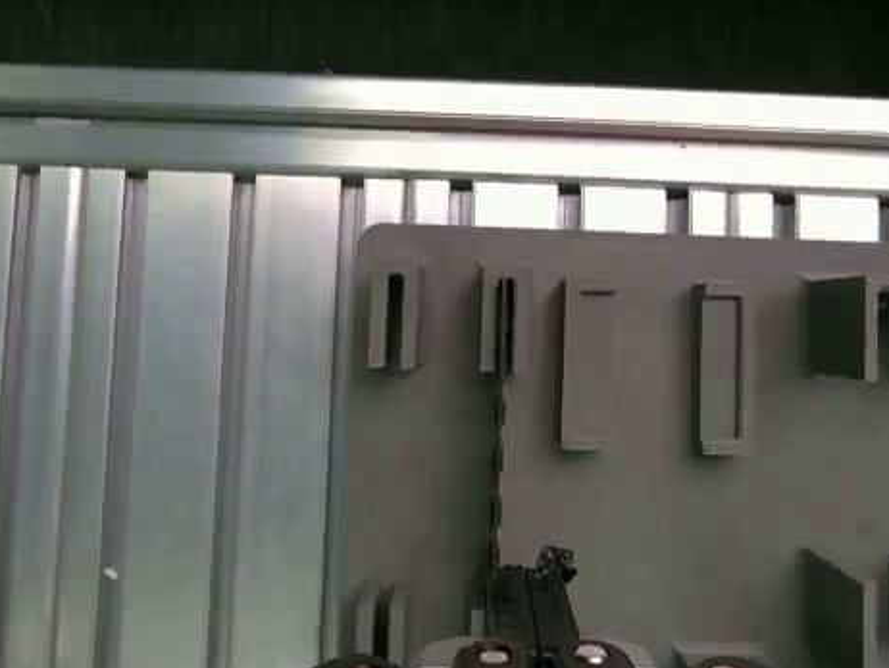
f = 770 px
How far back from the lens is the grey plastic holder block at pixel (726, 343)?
The grey plastic holder block at pixel (726, 343) sits about 26.1cm away.

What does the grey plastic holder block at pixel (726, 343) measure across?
1.9cm or so.

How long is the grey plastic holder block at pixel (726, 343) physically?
Somewhere around 5.8cm.

